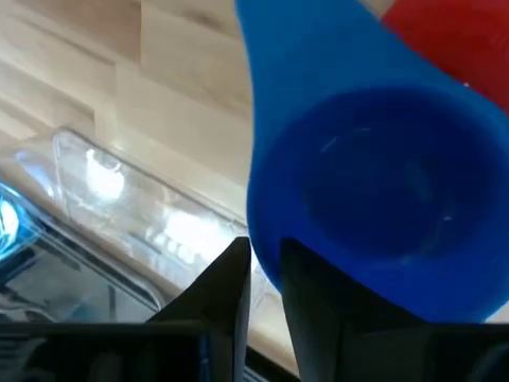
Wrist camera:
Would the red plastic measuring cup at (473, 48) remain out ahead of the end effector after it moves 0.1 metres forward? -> no
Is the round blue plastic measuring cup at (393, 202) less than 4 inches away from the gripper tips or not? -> yes
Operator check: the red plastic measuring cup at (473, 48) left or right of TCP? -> right
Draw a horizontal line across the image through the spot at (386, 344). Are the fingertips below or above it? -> above
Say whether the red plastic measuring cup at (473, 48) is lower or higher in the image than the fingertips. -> higher
